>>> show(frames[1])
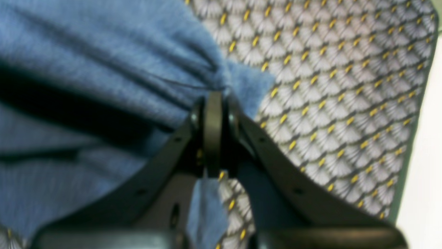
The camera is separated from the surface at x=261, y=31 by 200 mm.
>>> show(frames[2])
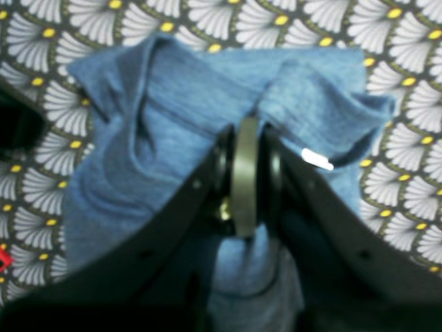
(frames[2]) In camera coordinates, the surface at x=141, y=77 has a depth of 137 mm.
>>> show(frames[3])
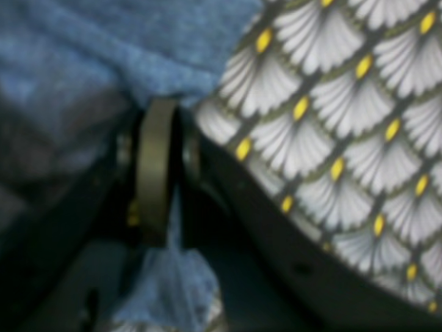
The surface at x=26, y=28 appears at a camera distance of 94 mm.
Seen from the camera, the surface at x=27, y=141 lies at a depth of 102 mm.
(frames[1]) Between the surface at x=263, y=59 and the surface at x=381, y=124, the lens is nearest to the surface at x=263, y=59.
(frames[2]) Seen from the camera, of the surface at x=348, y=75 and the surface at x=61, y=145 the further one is the surface at x=61, y=145.
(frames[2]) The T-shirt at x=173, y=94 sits 138 mm from the camera.
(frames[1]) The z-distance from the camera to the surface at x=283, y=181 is 61 mm.
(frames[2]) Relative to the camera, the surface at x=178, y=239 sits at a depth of 65 mm.
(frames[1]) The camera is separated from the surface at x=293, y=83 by 205 mm.
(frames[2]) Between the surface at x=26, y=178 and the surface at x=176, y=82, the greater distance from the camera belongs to the surface at x=26, y=178.
